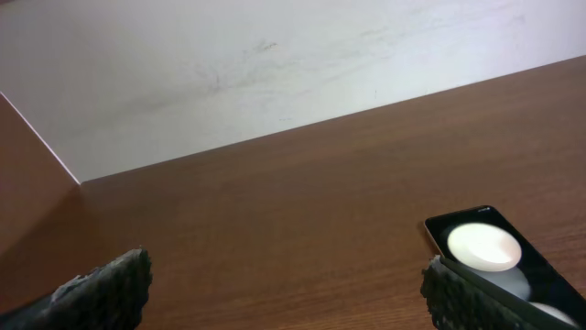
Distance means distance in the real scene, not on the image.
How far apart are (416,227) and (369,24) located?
14.91 inches

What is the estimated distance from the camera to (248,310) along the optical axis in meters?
0.284

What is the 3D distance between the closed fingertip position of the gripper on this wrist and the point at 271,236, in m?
0.275

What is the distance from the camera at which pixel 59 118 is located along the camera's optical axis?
2.006ft

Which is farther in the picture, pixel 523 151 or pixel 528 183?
pixel 523 151

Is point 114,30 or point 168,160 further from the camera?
point 168,160

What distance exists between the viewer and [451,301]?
0.085 m

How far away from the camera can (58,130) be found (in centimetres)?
62.5

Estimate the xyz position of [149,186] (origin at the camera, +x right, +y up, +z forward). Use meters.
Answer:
(-0.280, -0.041, 0.576)

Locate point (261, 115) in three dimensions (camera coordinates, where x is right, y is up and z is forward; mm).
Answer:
(-66, 101, 611)

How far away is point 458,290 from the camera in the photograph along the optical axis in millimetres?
82

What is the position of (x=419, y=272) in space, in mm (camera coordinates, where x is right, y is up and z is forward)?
(115, -98, 269)

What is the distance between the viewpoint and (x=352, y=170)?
43.6 cm

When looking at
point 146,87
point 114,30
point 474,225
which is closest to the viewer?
point 474,225

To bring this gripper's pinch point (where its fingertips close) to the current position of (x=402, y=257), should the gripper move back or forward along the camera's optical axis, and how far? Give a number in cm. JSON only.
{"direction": "forward", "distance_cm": 19.3}

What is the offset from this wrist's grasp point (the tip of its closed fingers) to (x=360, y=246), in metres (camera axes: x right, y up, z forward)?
(0.071, -0.051, 0.218)

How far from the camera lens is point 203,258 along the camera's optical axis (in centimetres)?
36.1

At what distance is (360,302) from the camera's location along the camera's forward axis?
260mm

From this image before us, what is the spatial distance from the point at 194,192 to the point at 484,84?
56.7 centimetres

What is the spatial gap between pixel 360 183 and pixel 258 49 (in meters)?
0.316

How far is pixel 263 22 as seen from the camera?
52.1 centimetres

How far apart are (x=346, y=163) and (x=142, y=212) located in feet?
1.140

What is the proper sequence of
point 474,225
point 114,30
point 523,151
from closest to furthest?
point 474,225
point 523,151
point 114,30

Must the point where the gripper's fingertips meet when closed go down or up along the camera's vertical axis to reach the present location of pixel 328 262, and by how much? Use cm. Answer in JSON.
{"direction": "down", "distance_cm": 6.7}

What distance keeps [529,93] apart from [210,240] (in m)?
0.551

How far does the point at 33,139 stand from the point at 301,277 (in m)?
0.662

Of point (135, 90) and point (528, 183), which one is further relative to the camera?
point (135, 90)
